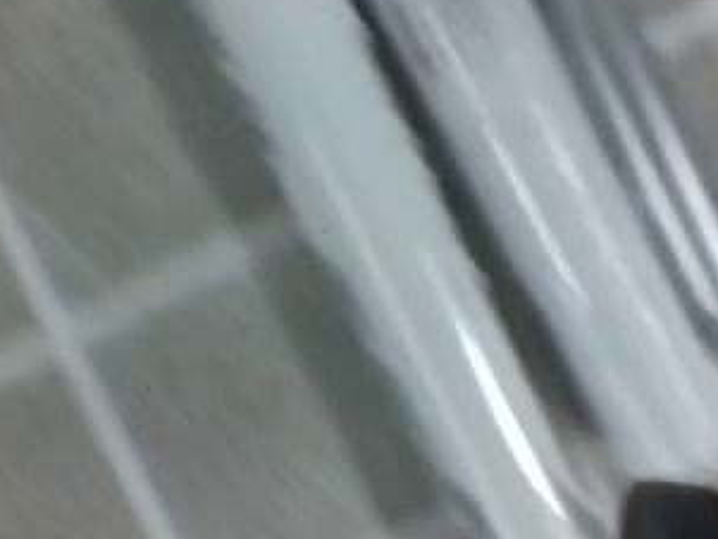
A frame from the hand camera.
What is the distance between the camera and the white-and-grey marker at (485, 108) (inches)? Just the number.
6.2
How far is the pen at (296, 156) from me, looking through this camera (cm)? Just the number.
15.3
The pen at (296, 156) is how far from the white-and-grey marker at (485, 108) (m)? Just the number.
0.021
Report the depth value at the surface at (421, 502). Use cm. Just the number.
16.7
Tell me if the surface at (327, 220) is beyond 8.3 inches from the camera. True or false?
False
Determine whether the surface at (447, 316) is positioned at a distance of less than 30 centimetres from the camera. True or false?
True
